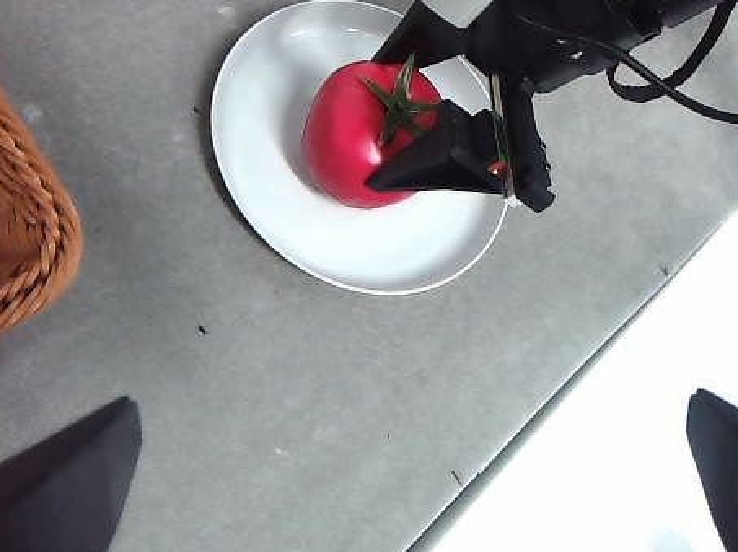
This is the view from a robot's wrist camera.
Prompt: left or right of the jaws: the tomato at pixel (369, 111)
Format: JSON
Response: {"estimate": "left"}

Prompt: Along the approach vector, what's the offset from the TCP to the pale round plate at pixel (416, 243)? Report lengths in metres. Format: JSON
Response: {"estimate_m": 0.306}

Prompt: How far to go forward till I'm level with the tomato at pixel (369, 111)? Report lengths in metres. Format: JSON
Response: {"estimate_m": 0.272}

